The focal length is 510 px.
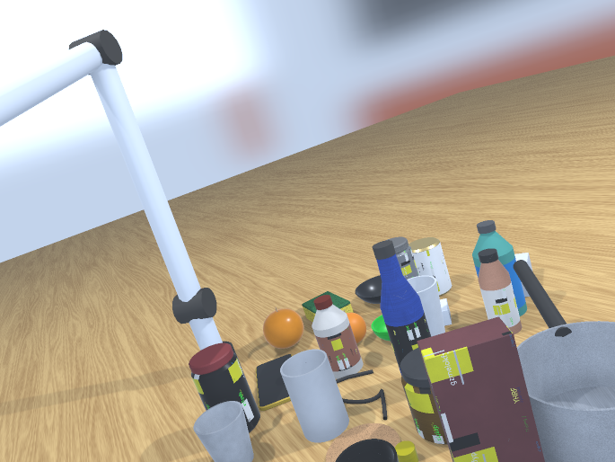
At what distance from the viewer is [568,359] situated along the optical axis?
24.89 inches

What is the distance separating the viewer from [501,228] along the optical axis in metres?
1.294

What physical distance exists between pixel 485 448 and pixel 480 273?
35.2 centimetres

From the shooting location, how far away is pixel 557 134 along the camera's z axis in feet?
7.102

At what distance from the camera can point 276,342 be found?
39.83 inches

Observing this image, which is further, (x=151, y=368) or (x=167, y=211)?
(x=151, y=368)

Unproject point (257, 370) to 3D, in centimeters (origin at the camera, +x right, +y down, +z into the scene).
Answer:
(-9.6, 26.7, 97.3)

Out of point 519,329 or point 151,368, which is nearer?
point 519,329

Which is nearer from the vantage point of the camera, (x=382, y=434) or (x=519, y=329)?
(x=382, y=434)

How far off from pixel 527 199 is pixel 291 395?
1037 mm

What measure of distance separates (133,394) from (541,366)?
2.674ft

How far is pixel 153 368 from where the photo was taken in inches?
46.02

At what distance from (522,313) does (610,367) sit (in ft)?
0.814

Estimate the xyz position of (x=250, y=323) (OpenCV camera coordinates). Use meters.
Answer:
(-0.137, 0.224, 1.240)

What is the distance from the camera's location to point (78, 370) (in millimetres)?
1316

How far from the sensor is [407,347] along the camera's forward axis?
2.387 ft

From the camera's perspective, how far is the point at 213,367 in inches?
30.07
